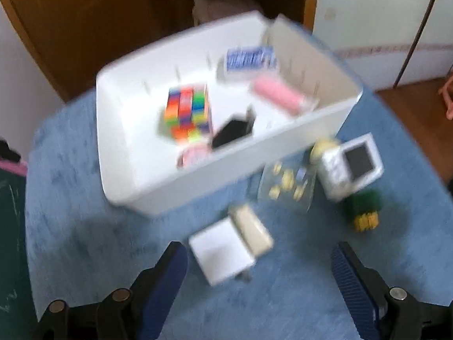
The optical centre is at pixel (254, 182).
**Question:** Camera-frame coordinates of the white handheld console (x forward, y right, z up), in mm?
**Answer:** (271, 114, 20)

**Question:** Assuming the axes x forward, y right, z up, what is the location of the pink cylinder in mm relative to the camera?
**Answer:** (337, 34, 132)

